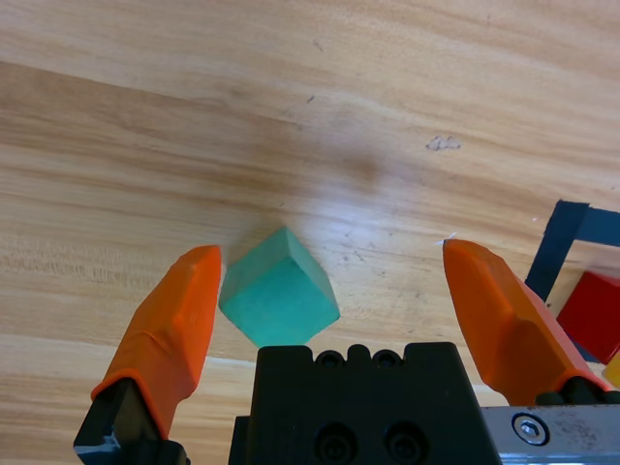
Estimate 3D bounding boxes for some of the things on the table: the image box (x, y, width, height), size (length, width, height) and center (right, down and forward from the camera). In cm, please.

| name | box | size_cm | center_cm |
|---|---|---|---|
| green cube | [219, 228, 121, 119] | [4.3, 4.1, 4.1] | [-1.5, 2.7, 18.9] |

